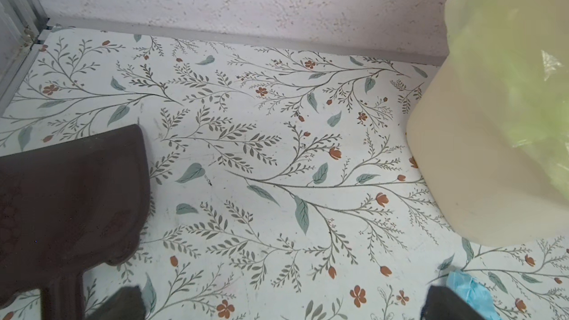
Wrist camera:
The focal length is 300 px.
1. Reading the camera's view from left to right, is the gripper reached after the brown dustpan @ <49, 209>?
yes
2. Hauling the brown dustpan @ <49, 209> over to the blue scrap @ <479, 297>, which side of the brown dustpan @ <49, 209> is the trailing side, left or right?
left
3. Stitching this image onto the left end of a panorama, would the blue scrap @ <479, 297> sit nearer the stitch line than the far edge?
yes
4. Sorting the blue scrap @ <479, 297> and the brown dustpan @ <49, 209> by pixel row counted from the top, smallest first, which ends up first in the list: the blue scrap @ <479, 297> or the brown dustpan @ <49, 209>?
the brown dustpan
